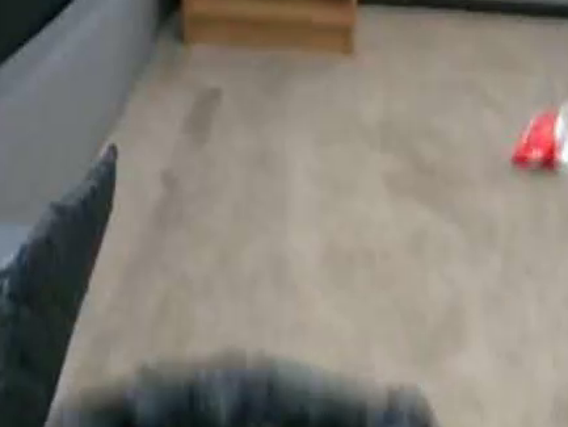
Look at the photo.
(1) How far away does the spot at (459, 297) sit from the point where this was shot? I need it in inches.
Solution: It's about 33.4 in away.
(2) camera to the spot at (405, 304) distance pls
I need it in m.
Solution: It's about 0.836 m away.
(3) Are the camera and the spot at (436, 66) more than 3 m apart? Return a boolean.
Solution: False
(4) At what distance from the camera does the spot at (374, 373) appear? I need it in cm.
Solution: About 74.5 cm from the camera.
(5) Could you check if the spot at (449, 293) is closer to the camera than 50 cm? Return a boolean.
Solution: False
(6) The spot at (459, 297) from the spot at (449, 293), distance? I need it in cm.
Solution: Looks like 1.4 cm.
